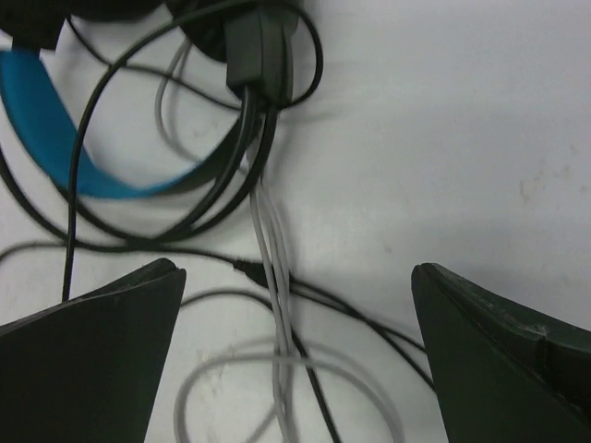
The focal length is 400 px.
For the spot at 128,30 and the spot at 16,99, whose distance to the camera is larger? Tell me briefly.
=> I think the spot at 128,30.
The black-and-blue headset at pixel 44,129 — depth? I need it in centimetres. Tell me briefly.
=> Looks like 24 cm.
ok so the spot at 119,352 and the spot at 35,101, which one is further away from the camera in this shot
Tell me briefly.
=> The spot at 35,101 is farther.
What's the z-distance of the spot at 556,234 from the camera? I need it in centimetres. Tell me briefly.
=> About 21 cm from the camera.
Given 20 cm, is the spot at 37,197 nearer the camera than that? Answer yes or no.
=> no
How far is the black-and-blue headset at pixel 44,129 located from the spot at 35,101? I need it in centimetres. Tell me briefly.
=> My estimate is 2 cm.
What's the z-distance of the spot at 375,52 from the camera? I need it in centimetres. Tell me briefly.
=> The spot at 375,52 sits about 24 cm away.
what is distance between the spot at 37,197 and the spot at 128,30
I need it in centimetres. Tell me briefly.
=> The distance is about 13 cm.
